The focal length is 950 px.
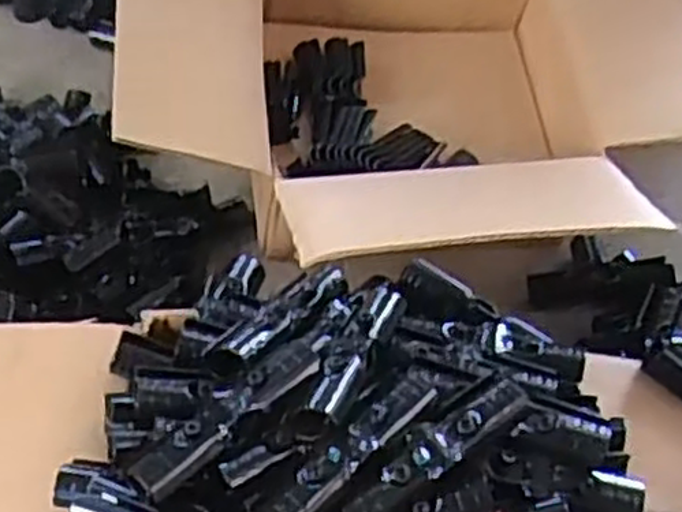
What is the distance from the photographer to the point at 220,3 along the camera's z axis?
890mm

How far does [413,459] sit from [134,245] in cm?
38.7

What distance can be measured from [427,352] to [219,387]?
0.463ft

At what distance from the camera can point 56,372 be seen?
0.676 metres

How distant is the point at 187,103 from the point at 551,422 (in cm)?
42.3

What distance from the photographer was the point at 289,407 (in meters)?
0.561

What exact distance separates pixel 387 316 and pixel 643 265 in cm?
38.0

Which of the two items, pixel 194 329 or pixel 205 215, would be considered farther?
pixel 205 215

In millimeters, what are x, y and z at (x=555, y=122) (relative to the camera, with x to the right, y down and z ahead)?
(228, -142, 1027)

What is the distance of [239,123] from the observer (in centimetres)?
84.0

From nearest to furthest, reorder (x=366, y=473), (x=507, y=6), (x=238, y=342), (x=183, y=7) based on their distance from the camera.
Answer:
1. (x=366, y=473)
2. (x=238, y=342)
3. (x=183, y=7)
4. (x=507, y=6)

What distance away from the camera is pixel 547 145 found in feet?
3.363

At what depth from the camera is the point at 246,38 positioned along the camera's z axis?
88.8 centimetres

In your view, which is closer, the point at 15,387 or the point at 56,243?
the point at 15,387

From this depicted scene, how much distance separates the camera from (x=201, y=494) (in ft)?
1.779

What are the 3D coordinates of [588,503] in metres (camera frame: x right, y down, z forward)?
(0.153, 0.153, 0.581)

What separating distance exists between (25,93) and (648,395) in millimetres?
729

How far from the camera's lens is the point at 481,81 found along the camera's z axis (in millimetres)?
1104

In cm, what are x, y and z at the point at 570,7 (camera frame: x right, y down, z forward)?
(24.2, -26.1, 102.6)

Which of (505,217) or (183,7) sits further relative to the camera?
(183,7)

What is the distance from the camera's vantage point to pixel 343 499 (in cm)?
53.6

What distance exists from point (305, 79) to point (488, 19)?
0.819ft

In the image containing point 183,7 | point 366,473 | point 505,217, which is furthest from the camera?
point 183,7
